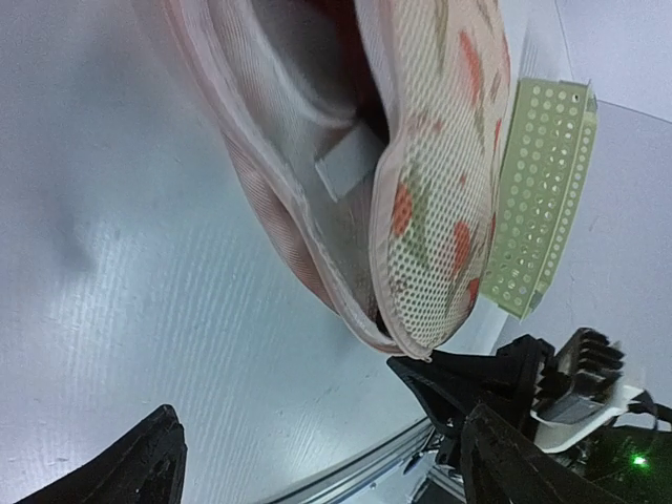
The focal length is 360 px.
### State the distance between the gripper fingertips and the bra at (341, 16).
17.3 centimeters

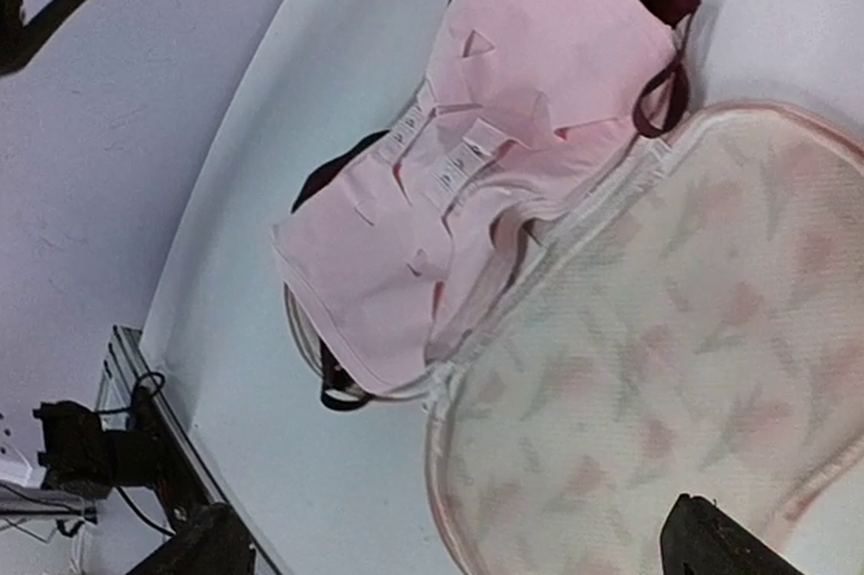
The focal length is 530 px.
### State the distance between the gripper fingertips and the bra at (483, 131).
20.3 centimeters

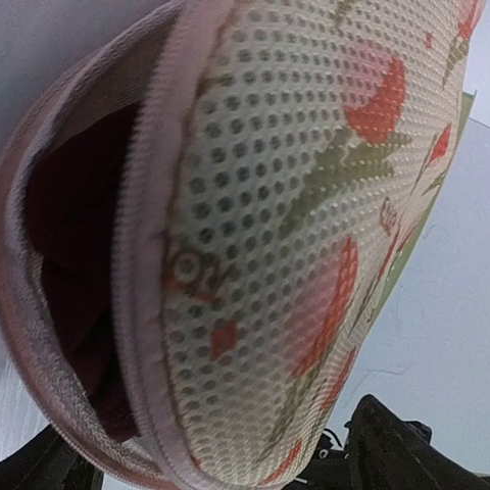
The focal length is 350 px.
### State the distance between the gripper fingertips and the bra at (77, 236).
7.0 centimeters

